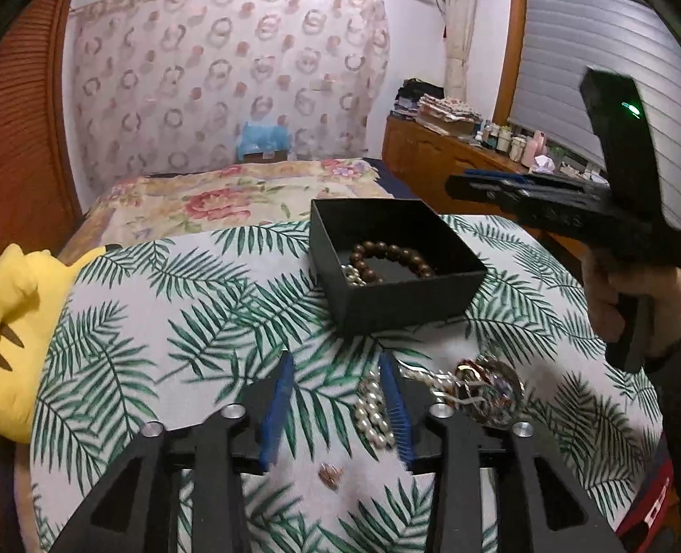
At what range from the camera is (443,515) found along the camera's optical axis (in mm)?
38

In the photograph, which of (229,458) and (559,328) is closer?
(229,458)

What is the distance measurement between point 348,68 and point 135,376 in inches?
85.94

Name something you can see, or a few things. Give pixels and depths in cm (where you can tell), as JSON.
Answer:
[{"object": "pearl necklace", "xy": [375, 411]}, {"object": "leaf-print cloth", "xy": [156, 325], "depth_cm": 20.0}, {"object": "brown bead bracelet", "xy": [392, 254]}]

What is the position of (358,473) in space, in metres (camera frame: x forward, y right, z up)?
(0.139, 0.011, -0.119)

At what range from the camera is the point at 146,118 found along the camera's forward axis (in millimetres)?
1338

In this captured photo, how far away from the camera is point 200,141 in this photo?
5.334 feet

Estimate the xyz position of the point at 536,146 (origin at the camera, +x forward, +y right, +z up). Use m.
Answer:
(1.138, 1.071, 0.725)

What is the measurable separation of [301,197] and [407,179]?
1.196 metres

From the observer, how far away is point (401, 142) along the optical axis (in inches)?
76.52

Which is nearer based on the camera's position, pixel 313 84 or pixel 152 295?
pixel 152 295

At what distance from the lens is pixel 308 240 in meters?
0.316

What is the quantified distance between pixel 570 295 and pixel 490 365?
23.8 centimetres

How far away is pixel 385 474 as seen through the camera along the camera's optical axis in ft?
0.459

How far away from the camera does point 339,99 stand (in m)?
1.784

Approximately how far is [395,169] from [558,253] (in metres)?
1.400

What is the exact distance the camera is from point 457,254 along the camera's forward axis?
253mm

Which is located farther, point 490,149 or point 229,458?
point 490,149
